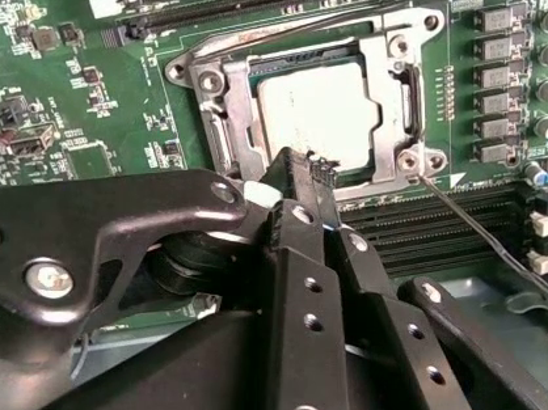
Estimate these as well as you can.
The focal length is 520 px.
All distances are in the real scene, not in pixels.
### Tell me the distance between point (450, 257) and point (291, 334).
6.9 inches

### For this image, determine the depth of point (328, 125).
7.8 inches

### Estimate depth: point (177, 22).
7.2 inches

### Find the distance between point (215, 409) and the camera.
2.8 inches

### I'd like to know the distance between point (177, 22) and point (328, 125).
2.6 inches

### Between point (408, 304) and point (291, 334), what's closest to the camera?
point (291, 334)

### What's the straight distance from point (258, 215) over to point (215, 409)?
2.3 inches

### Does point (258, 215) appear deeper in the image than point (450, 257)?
no

